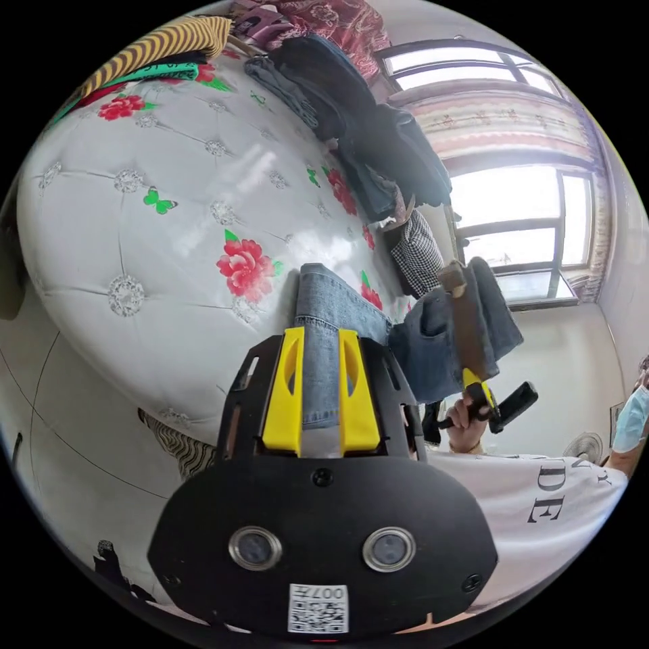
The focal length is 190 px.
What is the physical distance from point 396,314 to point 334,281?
0.47 meters

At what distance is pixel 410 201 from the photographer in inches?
19.78

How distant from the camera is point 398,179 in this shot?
0.43m

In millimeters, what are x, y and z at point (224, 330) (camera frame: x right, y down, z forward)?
(-106, 0, 181)

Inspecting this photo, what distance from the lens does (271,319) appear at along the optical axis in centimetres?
23.4

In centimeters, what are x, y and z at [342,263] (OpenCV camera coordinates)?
(3.5, -14.5, 39.3)

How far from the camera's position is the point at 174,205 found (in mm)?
133

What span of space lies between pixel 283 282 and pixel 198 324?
131 millimetres

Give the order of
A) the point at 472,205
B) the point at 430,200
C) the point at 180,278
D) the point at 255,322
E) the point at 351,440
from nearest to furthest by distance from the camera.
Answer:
the point at 351,440, the point at 180,278, the point at 255,322, the point at 430,200, the point at 472,205

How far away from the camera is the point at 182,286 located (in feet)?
0.48

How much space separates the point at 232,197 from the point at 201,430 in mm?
275

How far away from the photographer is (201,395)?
0.15 metres

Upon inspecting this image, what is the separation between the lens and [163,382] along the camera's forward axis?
127 mm

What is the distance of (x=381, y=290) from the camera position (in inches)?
22.79

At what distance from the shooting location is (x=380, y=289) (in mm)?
574

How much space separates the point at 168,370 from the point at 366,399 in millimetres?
166

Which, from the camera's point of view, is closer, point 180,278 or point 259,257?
point 180,278

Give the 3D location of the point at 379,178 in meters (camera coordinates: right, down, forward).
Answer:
(0.150, -0.426, 0.421)

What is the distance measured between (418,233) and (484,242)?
6.483 feet

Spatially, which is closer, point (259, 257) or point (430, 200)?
point (259, 257)

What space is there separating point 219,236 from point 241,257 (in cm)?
3.6

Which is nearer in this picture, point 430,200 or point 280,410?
point 280,410

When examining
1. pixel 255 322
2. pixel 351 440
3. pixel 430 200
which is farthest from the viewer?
pixel 430 200
